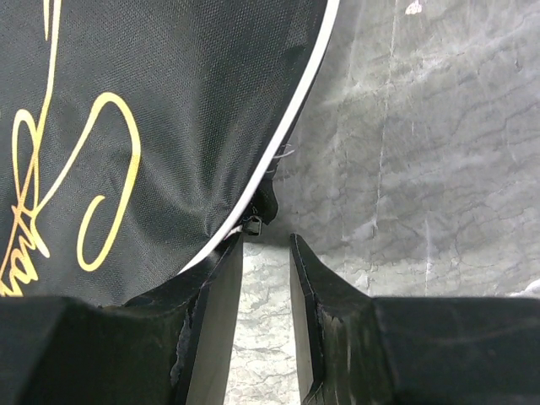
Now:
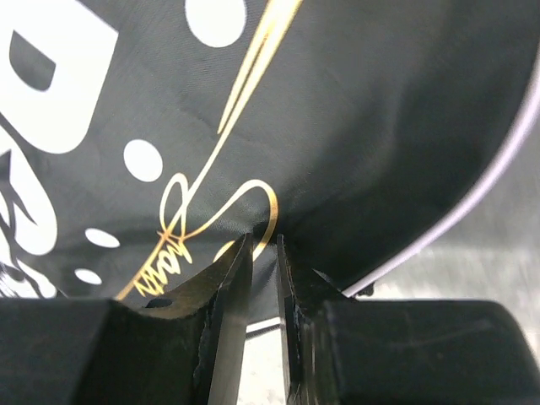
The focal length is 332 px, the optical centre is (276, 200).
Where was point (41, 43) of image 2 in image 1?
out of view
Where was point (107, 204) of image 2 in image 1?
out of view
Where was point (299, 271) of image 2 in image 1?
on the gripper
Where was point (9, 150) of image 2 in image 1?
out of view
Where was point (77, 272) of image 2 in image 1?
out of view
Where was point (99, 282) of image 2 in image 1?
out of view
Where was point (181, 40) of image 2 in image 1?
out of view
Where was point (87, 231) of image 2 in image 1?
out of view
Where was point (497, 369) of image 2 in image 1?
on the gripper
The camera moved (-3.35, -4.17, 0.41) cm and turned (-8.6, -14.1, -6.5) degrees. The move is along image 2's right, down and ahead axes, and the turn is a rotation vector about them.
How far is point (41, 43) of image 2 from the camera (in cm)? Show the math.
Match in image 1: out of view, so can't triangulate
Estimated depth ≈ 14.9 cm
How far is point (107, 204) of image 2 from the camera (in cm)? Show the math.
Match in image 1: out of view, so can't triangulate
Estimated depth ≈ 18.9 cm
